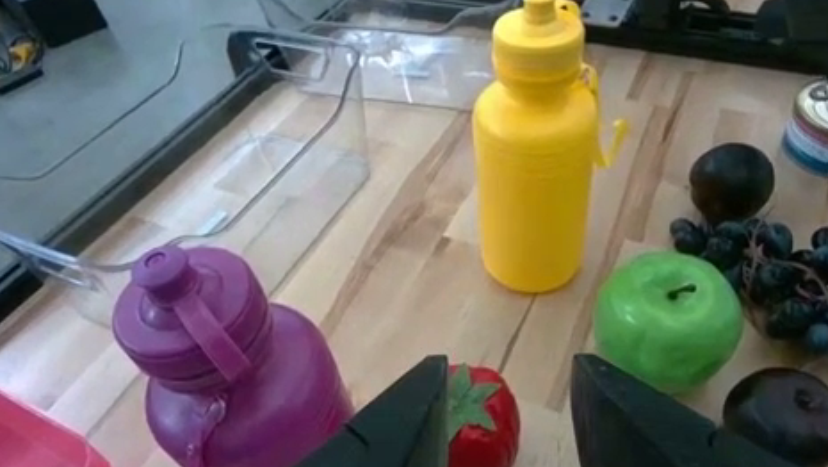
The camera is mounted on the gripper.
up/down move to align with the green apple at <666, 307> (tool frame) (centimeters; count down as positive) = 6.7
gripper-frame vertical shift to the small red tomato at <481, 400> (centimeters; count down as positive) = 10.2
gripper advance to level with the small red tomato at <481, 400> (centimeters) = 15.3
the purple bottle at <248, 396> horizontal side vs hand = left
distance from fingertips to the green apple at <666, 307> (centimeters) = 22.3
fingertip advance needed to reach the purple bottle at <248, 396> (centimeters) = 7.7
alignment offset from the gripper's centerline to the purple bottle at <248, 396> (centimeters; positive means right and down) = (-8.4, 5.3)
